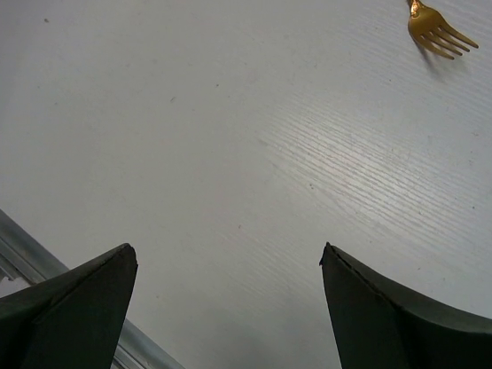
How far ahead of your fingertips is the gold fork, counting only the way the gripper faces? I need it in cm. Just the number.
21.7
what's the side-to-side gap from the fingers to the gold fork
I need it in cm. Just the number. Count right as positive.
+15.9
